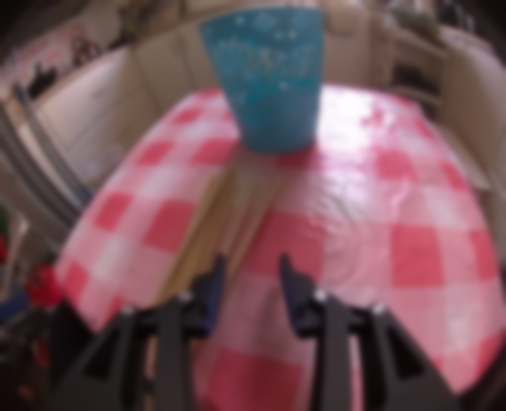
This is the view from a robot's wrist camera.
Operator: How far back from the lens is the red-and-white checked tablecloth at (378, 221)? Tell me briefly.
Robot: Approximately 13.9cm.
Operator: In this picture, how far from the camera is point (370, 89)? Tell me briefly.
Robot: It's roughly 81.2cm from the lens.
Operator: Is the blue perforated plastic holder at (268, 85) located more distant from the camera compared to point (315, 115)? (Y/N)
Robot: N.
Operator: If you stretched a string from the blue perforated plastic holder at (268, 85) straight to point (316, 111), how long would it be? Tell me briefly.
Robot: Roughly 7.0cm.
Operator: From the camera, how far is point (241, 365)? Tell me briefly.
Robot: Point (241, 365) sits about 9.5cm away.
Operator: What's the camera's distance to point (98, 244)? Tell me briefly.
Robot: Point (98, 244) sits about 17.4cm away.
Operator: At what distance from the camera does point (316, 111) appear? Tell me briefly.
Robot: About 18.5cm from the camera.
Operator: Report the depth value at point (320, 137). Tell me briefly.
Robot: I'd say 22.2cm.
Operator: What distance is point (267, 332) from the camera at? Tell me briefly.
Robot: It's about 10.7cm away.
